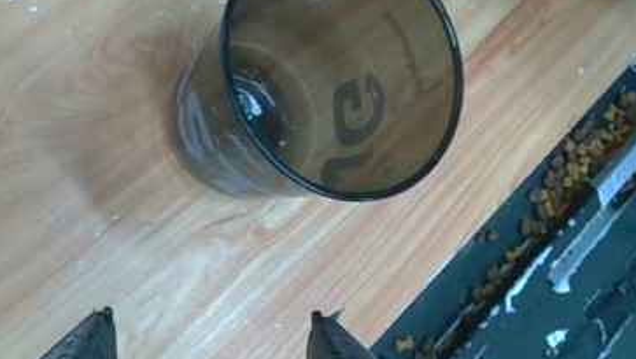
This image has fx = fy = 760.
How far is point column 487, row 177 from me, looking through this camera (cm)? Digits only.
39.2
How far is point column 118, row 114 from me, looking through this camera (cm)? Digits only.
30.3
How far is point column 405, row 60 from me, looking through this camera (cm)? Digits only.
28.2
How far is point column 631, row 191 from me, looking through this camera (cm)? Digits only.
44.7
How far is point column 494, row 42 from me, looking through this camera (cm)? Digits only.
40.9
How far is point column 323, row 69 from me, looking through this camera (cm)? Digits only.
31.8
